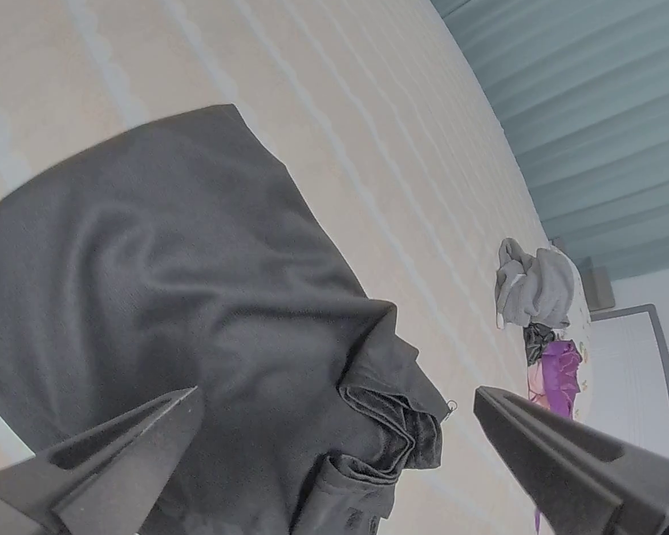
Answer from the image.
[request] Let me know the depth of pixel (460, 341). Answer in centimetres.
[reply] approximately 35.5 cm
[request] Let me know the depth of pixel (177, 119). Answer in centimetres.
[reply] approximately 15.2 cm
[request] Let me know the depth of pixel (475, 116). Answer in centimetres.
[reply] approximately 71.4 cm
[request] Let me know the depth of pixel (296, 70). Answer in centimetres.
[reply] approximately 24.8 cm
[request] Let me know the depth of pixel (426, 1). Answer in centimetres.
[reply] approximately 81.9 cm
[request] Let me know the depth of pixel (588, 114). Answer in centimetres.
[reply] approximately 99.8 cm
